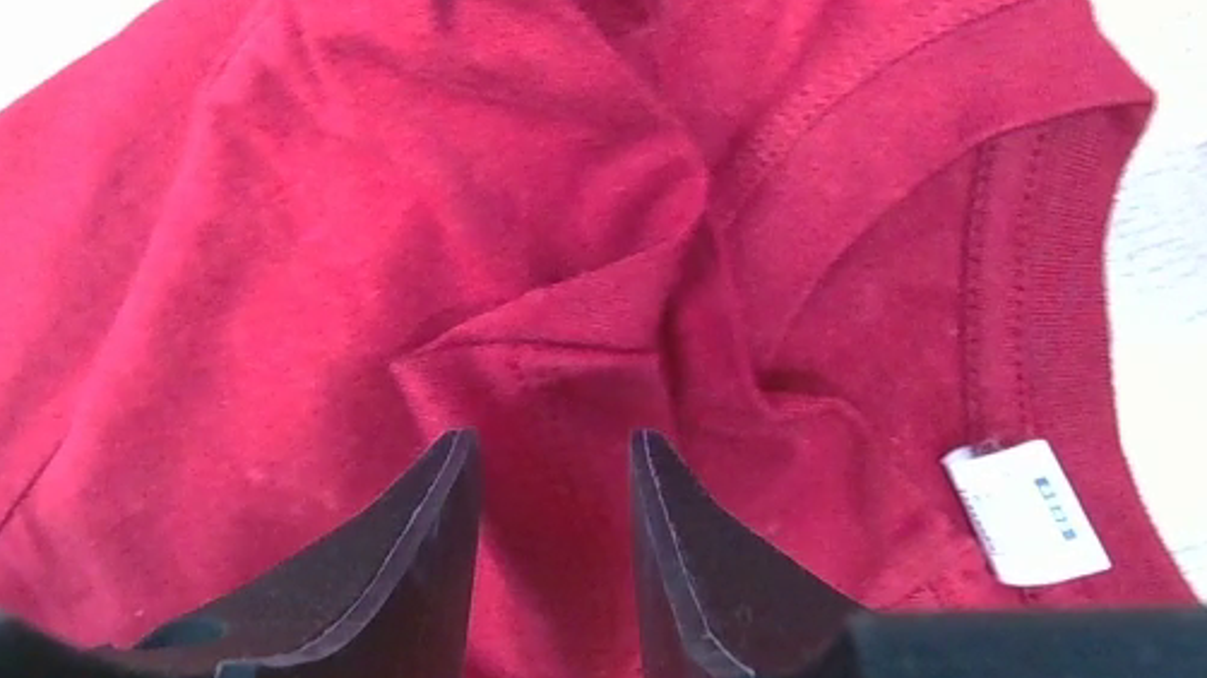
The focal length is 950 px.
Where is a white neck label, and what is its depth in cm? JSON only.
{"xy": [1032, 527], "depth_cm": 16.3}
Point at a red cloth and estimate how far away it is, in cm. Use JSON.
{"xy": [494, 94], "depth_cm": 14.6}
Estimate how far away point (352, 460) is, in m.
0.172
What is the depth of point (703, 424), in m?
0.168
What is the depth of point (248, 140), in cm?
16.1
